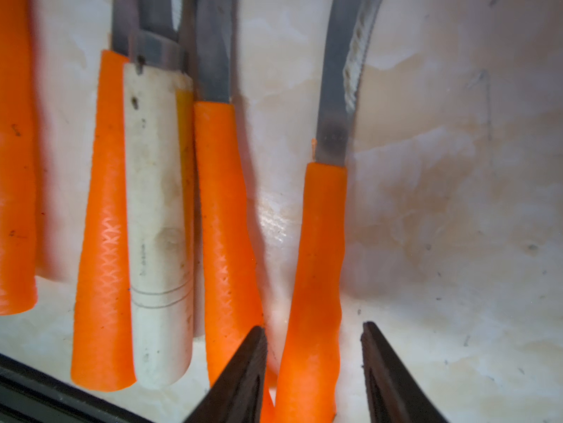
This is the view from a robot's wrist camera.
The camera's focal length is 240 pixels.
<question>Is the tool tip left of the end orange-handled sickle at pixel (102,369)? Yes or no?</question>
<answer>No.</answer>
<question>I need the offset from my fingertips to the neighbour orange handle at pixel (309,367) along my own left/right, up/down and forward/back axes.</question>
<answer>0.003 m left / 0.016 m down / 0.001 m back.</answer>
